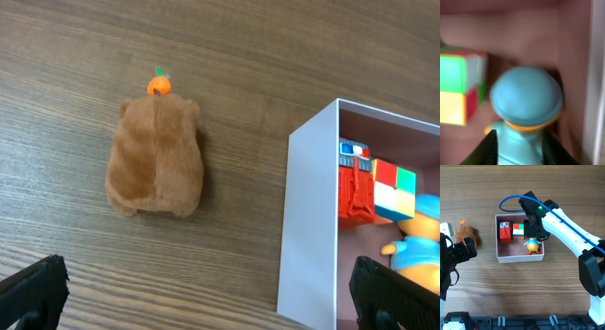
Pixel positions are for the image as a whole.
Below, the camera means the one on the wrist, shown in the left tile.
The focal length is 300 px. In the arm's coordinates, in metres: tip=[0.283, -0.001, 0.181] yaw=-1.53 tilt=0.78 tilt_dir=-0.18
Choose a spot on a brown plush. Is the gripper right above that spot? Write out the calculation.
Brown plush: at (156, 157)
Where the gripper would land: (164, 262)
Offset right in the image: about -0.016 m
Offset up in the image: about 0.074 m
Image right, in the arm's axes = (cos(yaw), sin(yaw)) = (cos(-1.53), sin(-1.53)) = (0.041, -0.999)
Image up, in the arm's axes = (-sin(yaw), cos(yaw)) = (0.999, 0.041)
Move = offset right * image right + offset up * image up = -0.016 * (0.041, -0.999) + 0.074 * (0.999, 0.041) = (0.073, 0.019) m
Goal = tip + move = (0.283, -0.001) + (0.073, 0.019) = (0.356, 0.018) m
Distance to move = sqrt(0.073^2 + 0.019^2) = 0.075 m
Lined up (within 0.02 m)? 0.075 >= 0.02, so no
